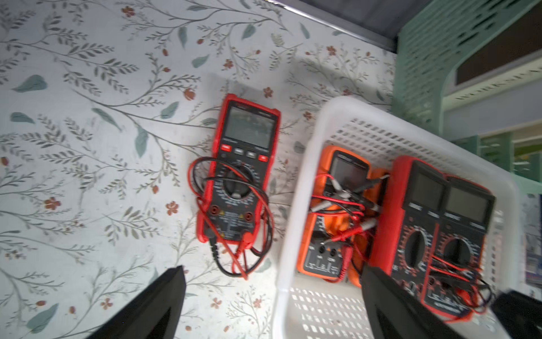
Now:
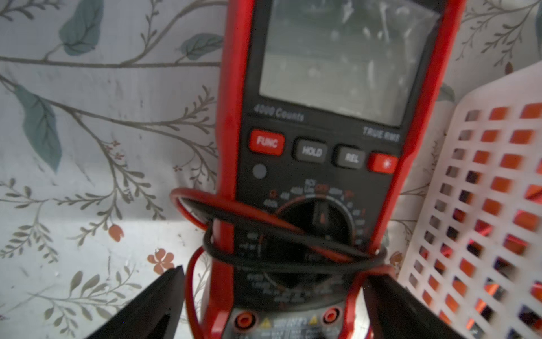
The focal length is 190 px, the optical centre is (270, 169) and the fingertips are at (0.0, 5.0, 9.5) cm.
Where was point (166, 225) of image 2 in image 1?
[179, 189]
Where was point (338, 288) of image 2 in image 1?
[250, 203]
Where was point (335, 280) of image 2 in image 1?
[249, 199]
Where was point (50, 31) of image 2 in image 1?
[158, 110]
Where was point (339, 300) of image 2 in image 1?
[252, 210]
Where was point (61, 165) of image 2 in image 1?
[143, 156]
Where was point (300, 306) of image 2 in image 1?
[235, 207]
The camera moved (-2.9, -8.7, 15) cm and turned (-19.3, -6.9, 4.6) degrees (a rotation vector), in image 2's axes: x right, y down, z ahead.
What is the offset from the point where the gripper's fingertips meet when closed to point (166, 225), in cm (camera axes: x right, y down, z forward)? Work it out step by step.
Same point in image 1: (179, 189)
Lens distortion: small
Without the rotation = (179, 189) rotated by (19.3, 6.9, -4.6) degrees = (204, 131)
Shift in y = 131 - 225 = -94 px
Pixels from centre = 131 - 169 = -38 px
Depth = (focal length × move down - pixels from centre × move ahead) / shift = (190 × (-8.7) - (-38) × 15) / (-94) = (-1653 - (-570)) / (-94) = -1083 / (-94) = 11.5 cm
Right of the camera ≈ -6.3 cm
Down from the camera ≈ 3.2 cm
Offset = (right, down, depth) - fingertips = (-6.3, 3.2, 11.5) - (0.0, 5.0, 9.5) = (-6.3, -1.8, 2.0) cm
Between the fingers? no
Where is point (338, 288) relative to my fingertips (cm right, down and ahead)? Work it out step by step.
Same point in image 1: (250, 203)
Lens distortion: small
Without the rotation = (250, 203) rotated by (19.3, 6.9, -4.6) degrees = (273, 139)
Shift in y = 139 - 288 = -149 px
Pixels from centre = 139 - 169 = -30 px
Depth = (focal length × move down - pixels from centre × move ahead) / shift = (190 × (-8.7) - (-30) × 15) / (-149) = (-1653 - (-450)) / (-149) = -1203 / (-149) = 8.1 cm
Right of the camera ≈ 2.9 cm
Down from the camera ≈ 4.7 cm
Offset = (right, down, depth) - fingertips = (2.9, 4.7, 8.1) - (0.0, 5.0, 9.5) = (2.9, -0.3, -1.4) cm
Between the fingers? maybe
